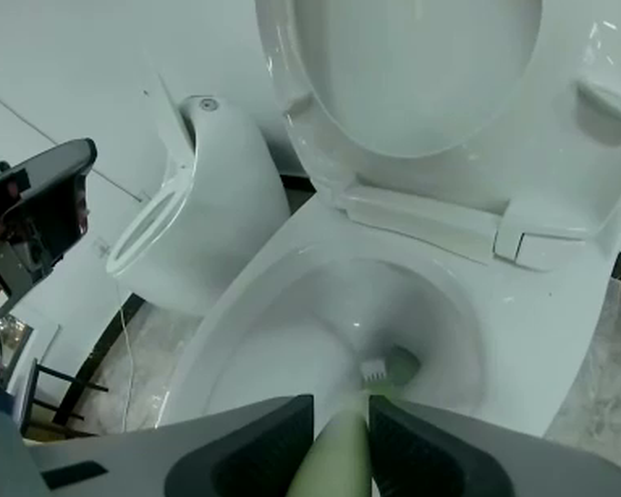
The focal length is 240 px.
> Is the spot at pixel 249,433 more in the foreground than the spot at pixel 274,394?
Yes
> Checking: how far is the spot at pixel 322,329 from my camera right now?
34.0 cm
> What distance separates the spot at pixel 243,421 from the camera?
7.2 cm
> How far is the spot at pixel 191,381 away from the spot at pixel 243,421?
25.3 cm
